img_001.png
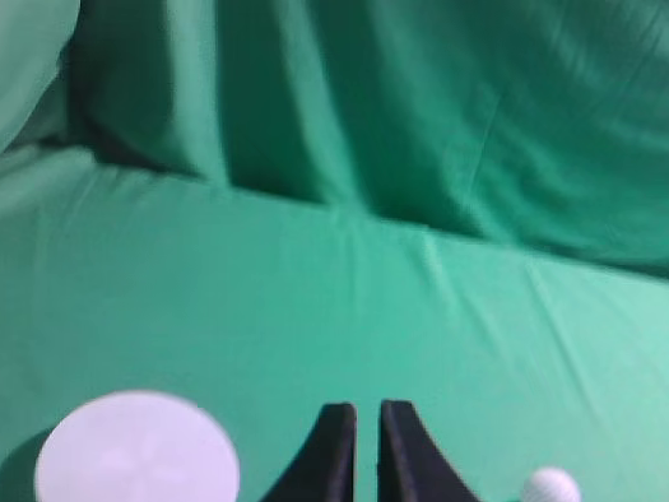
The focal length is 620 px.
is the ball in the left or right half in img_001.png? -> right
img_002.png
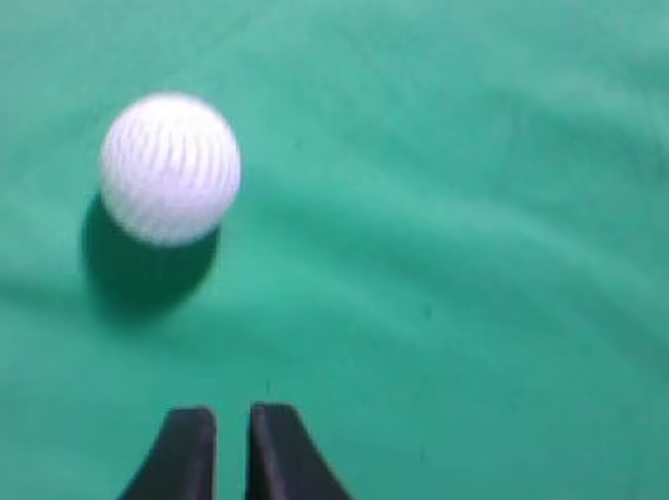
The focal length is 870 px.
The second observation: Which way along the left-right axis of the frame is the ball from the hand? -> left
